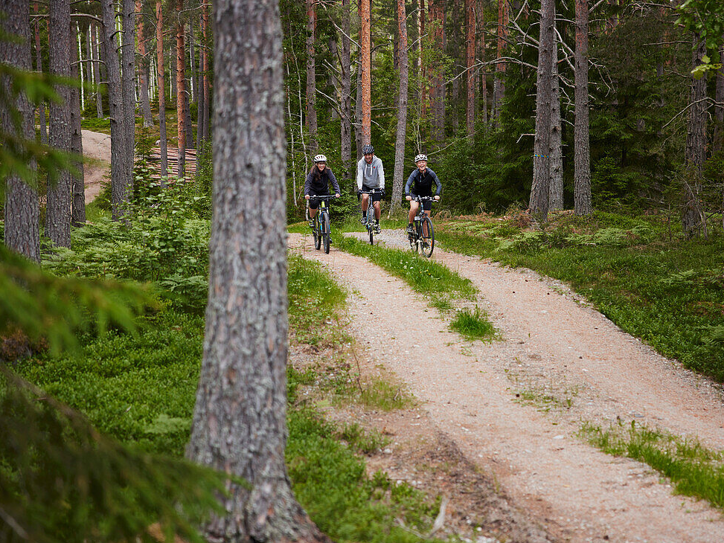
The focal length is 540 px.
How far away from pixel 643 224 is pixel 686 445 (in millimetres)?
12170

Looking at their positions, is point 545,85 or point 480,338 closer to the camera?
point 480,338

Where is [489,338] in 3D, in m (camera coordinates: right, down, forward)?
(2.07, 1.08, 8.68)

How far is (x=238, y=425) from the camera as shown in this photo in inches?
138

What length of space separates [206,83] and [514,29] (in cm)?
2417

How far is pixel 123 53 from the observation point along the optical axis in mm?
18630

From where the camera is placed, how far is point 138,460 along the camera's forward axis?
2.48 m

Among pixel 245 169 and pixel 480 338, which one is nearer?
pixel 245 169

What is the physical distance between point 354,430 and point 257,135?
344 centimetres

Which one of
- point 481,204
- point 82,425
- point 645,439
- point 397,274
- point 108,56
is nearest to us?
point 82,425

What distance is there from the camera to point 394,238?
16914 millimetres

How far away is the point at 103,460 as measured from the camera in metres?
2.41

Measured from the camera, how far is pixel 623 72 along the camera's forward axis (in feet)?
64.0

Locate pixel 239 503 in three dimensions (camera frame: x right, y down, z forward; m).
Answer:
(-0.78, 1.47, 3.42)

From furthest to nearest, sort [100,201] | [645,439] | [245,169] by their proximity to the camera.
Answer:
[100,201] > [645,439] > [245,169]

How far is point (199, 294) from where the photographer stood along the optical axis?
29.7ft

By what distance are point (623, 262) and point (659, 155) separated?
11207mm

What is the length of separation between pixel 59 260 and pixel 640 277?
36.7 feet

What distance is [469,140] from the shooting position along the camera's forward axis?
25.9m

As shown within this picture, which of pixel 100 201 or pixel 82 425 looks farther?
pixel 100 201

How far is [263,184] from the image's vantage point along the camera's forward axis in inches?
136

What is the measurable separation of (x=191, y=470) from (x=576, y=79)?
1910 cm

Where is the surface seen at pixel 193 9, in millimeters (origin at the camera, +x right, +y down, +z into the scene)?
(-7395, -11555, 23890)
